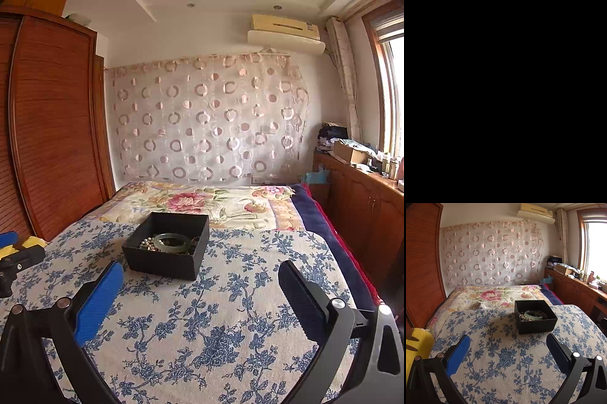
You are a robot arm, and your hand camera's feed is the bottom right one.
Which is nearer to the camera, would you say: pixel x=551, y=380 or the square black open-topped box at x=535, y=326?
pixel x=551, y=380

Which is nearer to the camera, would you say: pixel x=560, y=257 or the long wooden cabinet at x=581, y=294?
the long wooden cabinet at x=581, y=294

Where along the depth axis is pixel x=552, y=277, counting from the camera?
183.1 cm

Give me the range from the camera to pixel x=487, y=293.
127.8 cm

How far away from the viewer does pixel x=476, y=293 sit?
128.0 cm

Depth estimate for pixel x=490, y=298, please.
115.4 cm

